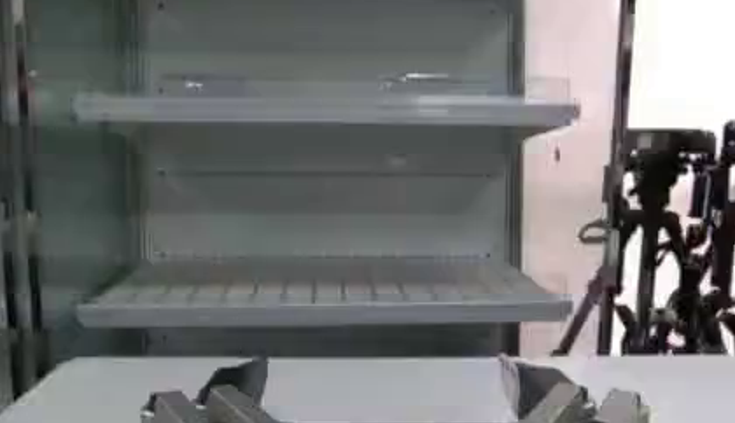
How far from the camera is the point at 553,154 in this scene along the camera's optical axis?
1455mm

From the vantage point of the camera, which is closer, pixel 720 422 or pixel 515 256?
pixel 720 422

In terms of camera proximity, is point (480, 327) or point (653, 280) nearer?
point (653, 280)

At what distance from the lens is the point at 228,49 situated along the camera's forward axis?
4.481 feet

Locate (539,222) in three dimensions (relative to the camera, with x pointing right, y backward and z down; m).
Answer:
(0.430, -1.457, 0.029)

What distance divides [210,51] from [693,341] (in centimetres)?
122.3

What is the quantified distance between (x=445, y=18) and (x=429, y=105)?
0.496 m

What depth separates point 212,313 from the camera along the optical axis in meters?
1.025

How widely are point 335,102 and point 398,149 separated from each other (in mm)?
397

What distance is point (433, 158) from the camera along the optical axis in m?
1.403

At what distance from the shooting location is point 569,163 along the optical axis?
1.470 meters

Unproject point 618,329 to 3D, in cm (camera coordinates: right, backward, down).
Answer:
(57.3, -132.3, 27.1)

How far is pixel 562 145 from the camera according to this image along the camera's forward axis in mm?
1464

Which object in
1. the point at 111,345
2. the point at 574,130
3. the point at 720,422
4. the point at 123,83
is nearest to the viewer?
the point at 720,422

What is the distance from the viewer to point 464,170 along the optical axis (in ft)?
4.636

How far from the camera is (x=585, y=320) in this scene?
1.424 meters

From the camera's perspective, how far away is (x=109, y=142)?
1214 mm

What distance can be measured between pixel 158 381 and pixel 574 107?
84.6 cm

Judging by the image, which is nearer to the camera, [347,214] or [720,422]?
[720,422]

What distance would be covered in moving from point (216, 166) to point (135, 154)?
0.603ft

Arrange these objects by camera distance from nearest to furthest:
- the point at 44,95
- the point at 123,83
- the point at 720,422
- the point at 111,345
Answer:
the point at 720,422, the point at 44,95, the point at 111,345, the point at 123,83

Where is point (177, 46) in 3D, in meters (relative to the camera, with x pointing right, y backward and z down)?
(-0.446, -1.353, -0.387)

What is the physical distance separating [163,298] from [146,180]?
1.264 ft
